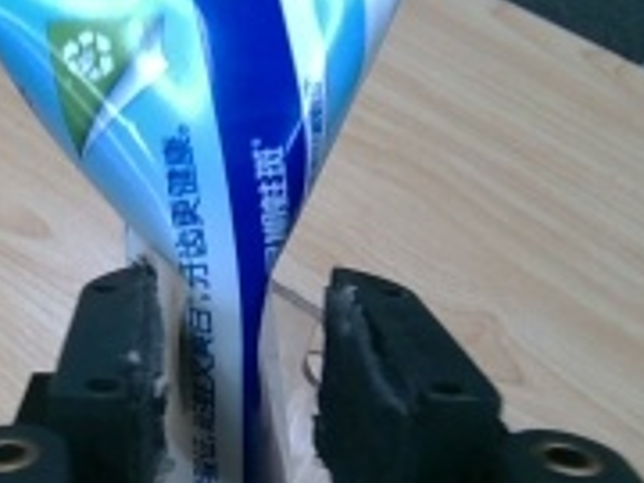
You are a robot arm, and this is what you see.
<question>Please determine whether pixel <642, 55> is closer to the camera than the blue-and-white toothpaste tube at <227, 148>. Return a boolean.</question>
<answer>False</answer>
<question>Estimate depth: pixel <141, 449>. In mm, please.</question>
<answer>From the viewpoint of this photo, pixel <141, 449> is 77 mm away.</answer>
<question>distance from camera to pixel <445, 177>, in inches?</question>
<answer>Along the camera's viewing axis, pixel <445, 177> is 12.7 in out.</answer>
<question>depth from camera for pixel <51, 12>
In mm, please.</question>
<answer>Along the camera's viewing axis, pixel <51, 12> is 82 mm out.</answer>
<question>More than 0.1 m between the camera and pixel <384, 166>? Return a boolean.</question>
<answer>True</answer>
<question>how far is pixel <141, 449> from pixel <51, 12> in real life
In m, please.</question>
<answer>The segment joining pixel <51, 12> and pixel <141, 449> has a length of 0.048 m.</answer>
